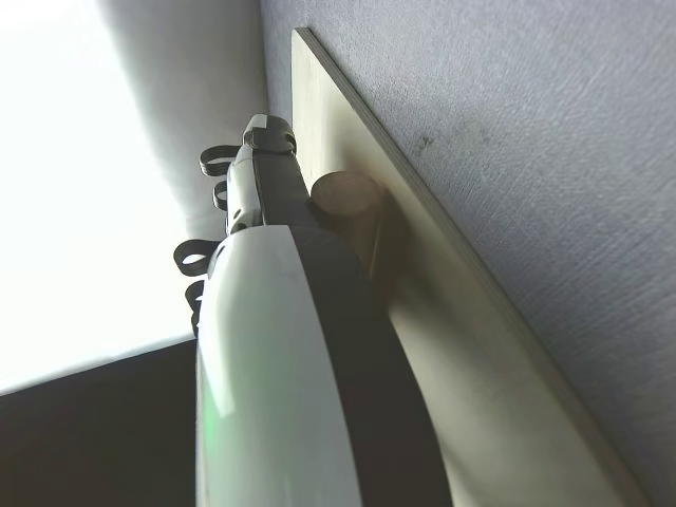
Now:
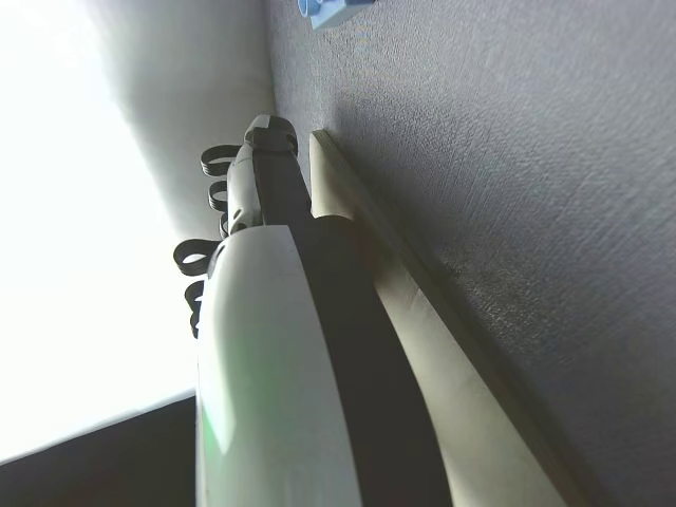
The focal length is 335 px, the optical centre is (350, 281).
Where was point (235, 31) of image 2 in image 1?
out of view
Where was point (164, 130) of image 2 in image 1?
[144, 39]
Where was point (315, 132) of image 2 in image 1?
[300, 32]
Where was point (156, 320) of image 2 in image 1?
[132, 258]
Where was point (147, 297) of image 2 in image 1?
[122, 231]
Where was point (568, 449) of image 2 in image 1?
[532, 302]
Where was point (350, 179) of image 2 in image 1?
[332, 72]
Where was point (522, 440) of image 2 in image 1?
[486, 302]
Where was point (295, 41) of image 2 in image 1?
out of view
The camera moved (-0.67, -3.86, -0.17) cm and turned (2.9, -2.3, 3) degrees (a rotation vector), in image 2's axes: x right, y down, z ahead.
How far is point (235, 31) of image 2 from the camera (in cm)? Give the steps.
Same point in image 1: out of view, so can't triangulate
Depth by eye ≈ 20.5 cm
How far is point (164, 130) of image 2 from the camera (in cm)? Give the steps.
Same point in image 1: (144, 39)
Lens distortion: too large to triangulate
Depth by eye ≈ 23.4 cm
